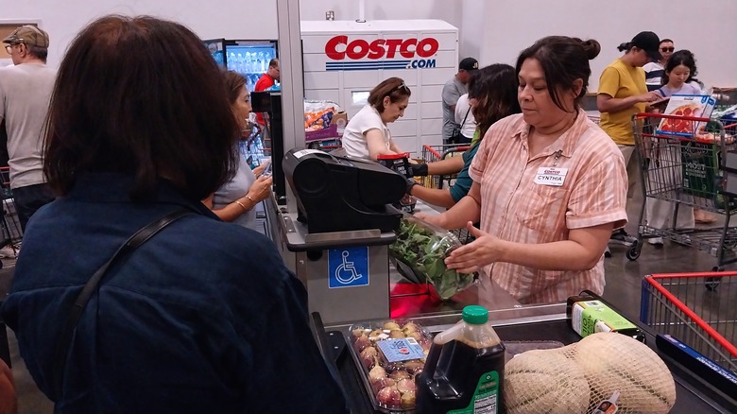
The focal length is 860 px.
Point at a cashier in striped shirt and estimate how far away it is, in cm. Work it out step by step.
Position in the image: (542, 185)
Endpoints: (525, 302), (567, 38)
Size in pixels = sqrt((567 - 525)^2 + (302 - 38)^2) = 267 px
True size: about 84.8 cm
Distance from the camera = focal length * true size / size in pixels = 860 * 84.8 / 267 = 273.1 cm
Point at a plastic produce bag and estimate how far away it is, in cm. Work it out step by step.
Position in the image: (428, 256)
Endpoints: (400, 222), (460, 290)
Size in pixels = sqrt((460 - 400)^2 + (290 - 222)^2) = 91 px
True size: about 26.8 cm
Distance from the camera = focal length * true size / size in pixels = 860 * 26.8 / 91 = 253.3 cm
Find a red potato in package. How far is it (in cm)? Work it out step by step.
Position in the image: (389, 360)
Endpoints: (384, 320), (398, 411)
Size in pixels = sqrt((398 - 384)^2 + (411 - 320)^2) = 92 px
True size: about 22.4 cm
Distance from the camera = focal length * true size / size in pixels = 860 * 22.4 / 92 = 209.4 cm
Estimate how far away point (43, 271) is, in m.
1.710
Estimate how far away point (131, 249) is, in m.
1.679
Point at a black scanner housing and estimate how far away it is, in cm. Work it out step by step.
Position in the image: (343, 192)
Endpoints: (284, 175), (401, 212)
Size in pixels = sqrt((401 - 284)^2 + (212 - 175)^2) = 123 px
True size: about 32.4 cm
Distance from the camera = focal length * true size / size in pixels = 860 * 32.4 / 123 = 226.5 cm
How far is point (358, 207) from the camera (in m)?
2.310
